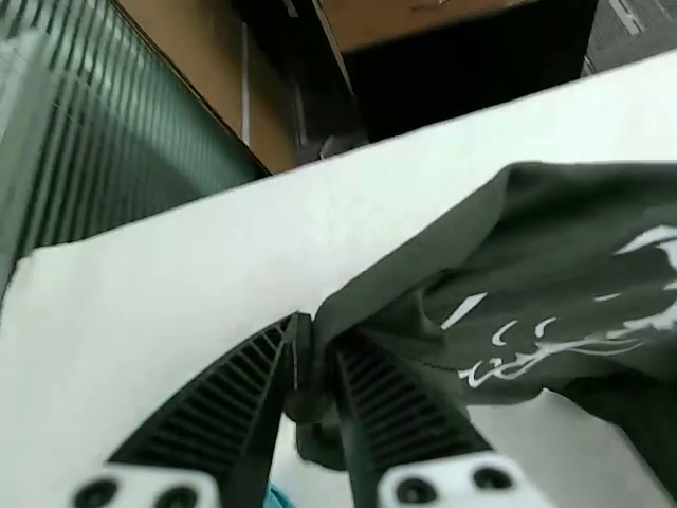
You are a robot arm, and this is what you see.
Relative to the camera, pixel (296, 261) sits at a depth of 42.1 centimeters.
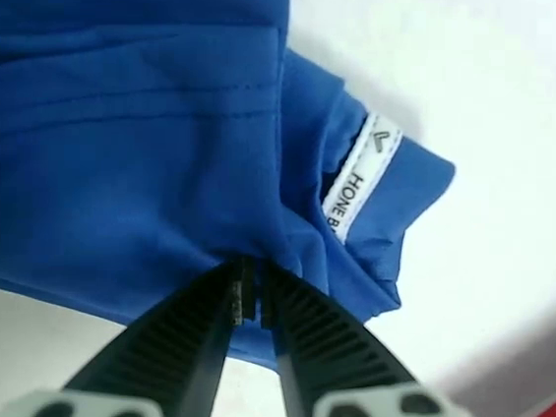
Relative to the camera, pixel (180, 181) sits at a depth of 13.1 centimeters.
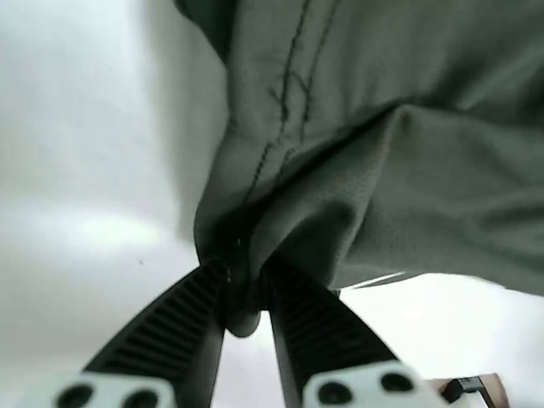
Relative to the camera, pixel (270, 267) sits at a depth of 12.0 centimeters.
